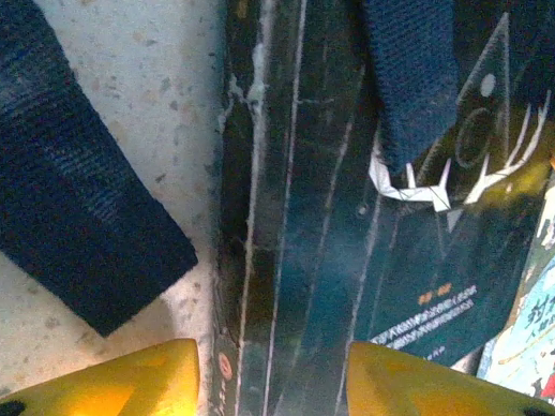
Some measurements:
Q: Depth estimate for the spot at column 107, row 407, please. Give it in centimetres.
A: Approximately 7.2 cm.
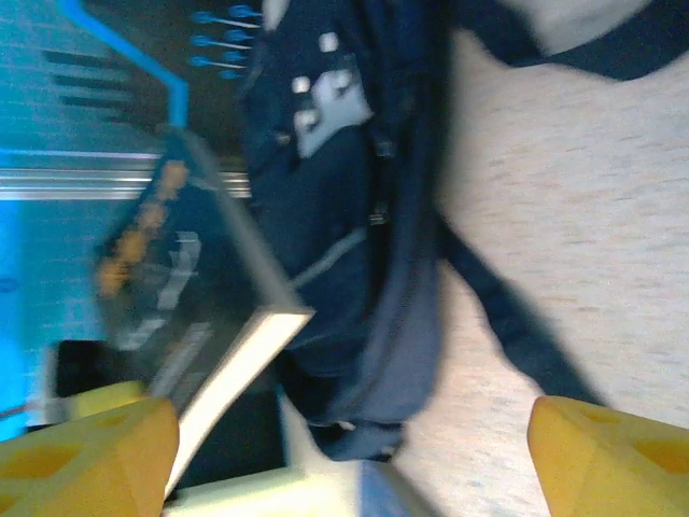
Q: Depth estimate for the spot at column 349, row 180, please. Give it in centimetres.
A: Approximately 31.2 cm.
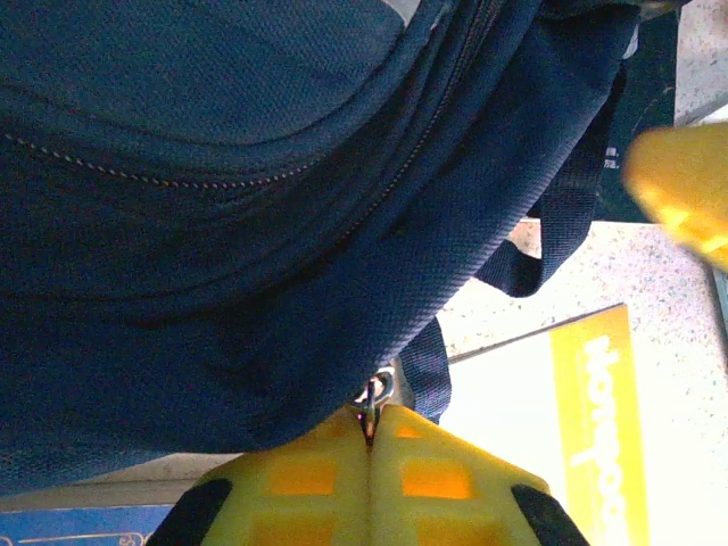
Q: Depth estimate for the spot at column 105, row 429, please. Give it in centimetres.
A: Approximately 8.5 cm.
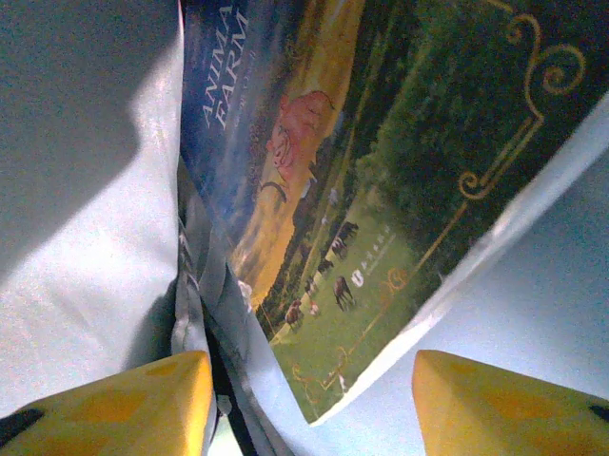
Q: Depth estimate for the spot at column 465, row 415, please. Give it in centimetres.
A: Approximately 6.4 cm.
